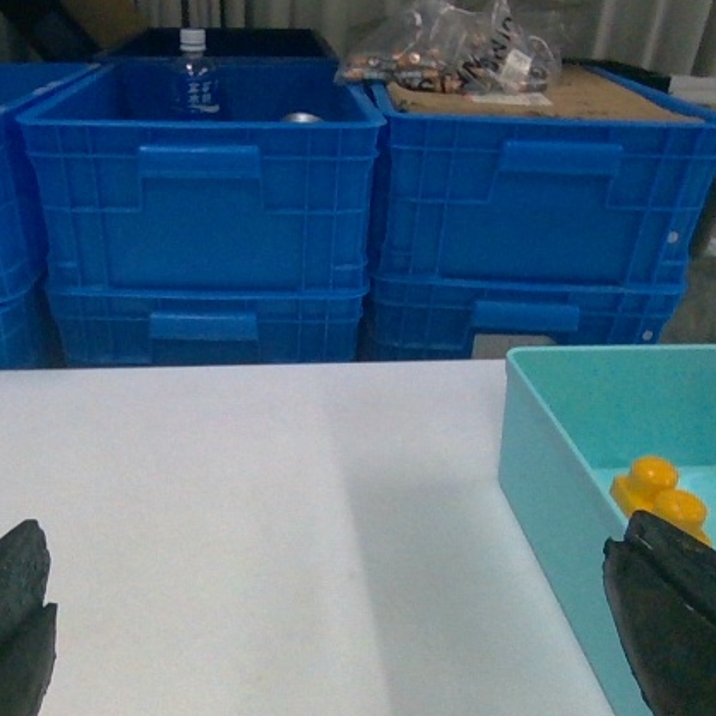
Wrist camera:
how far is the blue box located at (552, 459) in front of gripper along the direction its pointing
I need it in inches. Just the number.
9.2
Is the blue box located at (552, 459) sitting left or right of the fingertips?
right
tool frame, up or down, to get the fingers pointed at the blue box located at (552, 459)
down
